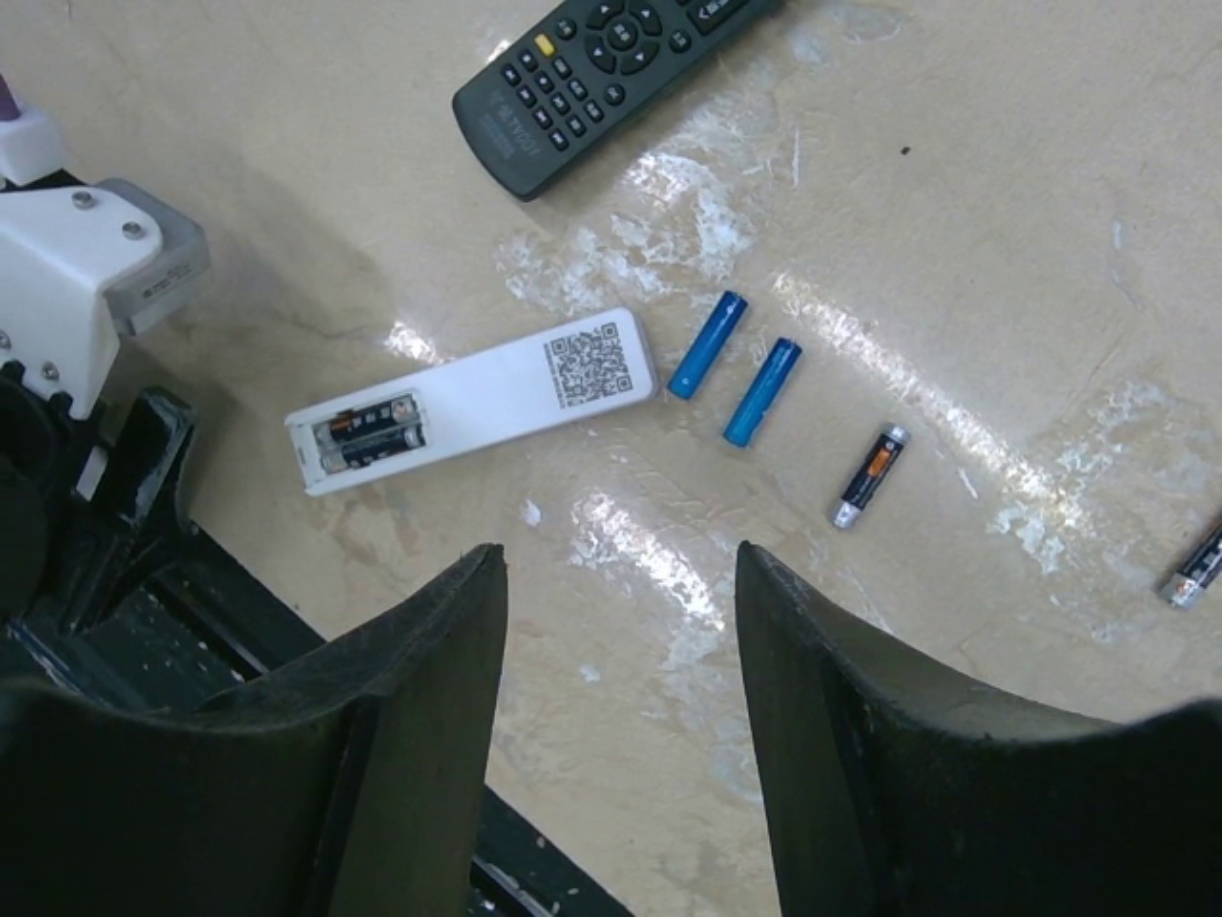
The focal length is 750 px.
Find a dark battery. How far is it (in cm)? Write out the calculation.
Position in the image: (875, 467)
Opposite edges: (839, 525), (900, 428)
Size in pixels = √((900 - 839)² + (525 - 428)²) = 115 px
True size ≈ 4.1 cm
Depth = focal length · true size / size in pixels = 750 · 4.1 / 115 = 26.7 cm
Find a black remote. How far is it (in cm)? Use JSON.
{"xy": [600, 58], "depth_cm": 26.0}
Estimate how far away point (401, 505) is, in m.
0.318
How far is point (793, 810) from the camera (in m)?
0.098
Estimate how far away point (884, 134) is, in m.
0.268
